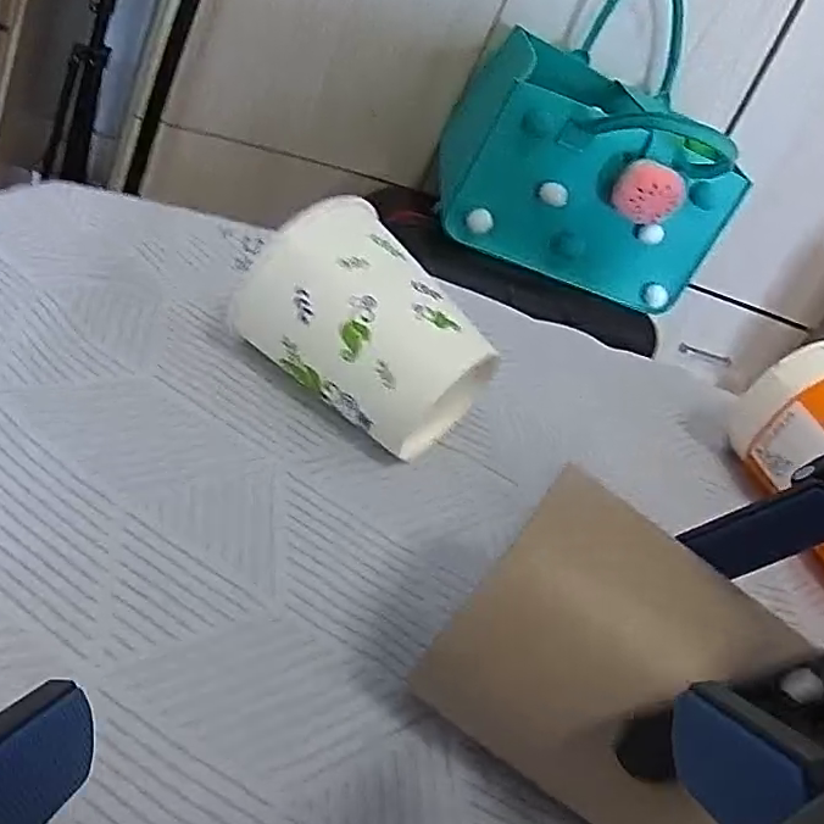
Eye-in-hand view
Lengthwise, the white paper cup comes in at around 9.7 centimeters.
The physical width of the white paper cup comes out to 5.8 centimeters.
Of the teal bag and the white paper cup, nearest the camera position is the white paper cup.
